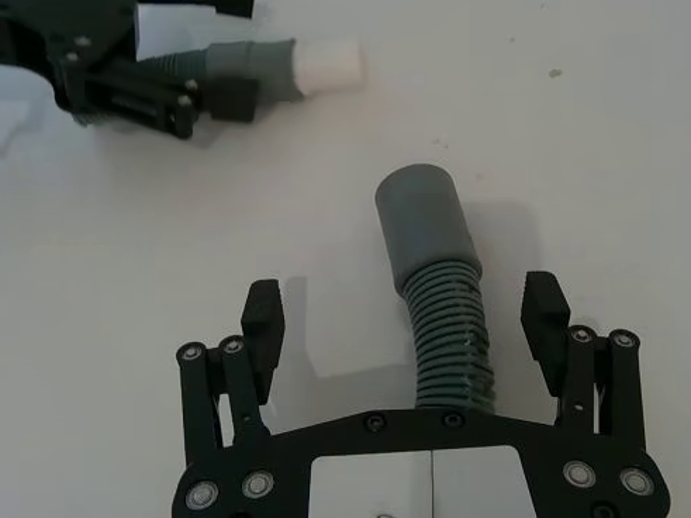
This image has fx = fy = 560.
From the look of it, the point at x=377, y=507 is 0.103 m from the camera.
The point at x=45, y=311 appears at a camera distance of 0.223 m.
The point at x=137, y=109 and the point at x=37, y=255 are 0.082 m apart.
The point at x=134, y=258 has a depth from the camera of 0.229 m.
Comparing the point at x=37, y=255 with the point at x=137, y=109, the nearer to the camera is the point at x=137, y=109.
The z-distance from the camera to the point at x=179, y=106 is 0.200 m.
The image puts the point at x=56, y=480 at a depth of 0.188 m.
